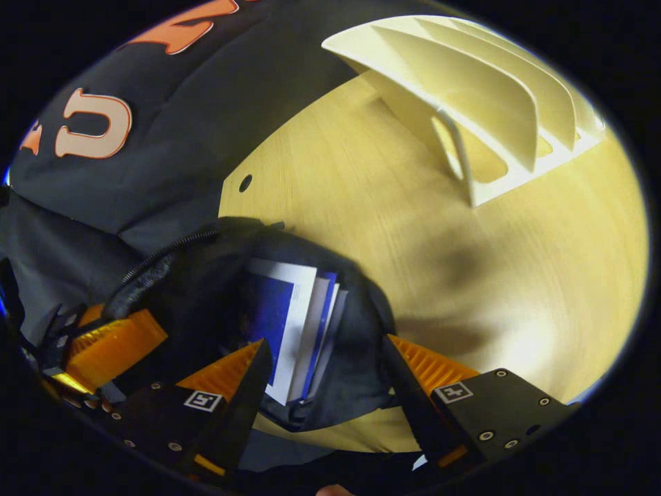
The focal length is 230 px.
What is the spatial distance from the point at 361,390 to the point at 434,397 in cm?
13.4

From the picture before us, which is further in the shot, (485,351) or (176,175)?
(176,175)

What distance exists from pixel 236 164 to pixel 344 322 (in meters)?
0.58

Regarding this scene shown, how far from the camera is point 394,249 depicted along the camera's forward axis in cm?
23.0

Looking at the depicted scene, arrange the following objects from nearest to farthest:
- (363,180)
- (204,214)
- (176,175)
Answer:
(363,180), (176,175), (204,214)

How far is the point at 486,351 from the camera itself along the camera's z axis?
0.14 metres

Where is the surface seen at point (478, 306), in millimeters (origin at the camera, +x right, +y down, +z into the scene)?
(136, 59, 161)

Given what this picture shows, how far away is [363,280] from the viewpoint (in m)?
0.22

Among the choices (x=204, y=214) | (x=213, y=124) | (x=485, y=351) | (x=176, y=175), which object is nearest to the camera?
(x=485, y=351)

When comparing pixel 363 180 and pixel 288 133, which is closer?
pixel 363 180

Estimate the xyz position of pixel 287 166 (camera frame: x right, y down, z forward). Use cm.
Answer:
(-8.2, -18.2, 40.1)

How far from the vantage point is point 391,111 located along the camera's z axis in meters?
0.28

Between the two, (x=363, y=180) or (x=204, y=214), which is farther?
(x=204, y=214)

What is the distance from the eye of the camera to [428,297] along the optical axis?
0.634 ft

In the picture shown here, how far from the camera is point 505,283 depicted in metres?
0.15

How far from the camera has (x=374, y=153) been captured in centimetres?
28.1

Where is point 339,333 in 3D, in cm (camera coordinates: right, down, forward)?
(0.9, 9.2, 19.6)

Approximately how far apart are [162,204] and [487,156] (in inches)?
33.26

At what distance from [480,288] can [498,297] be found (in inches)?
0.81

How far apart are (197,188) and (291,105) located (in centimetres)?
40.7

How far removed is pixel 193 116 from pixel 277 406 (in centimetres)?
65.0

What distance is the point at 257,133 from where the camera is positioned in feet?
1.58

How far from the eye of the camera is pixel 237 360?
4.26 inches
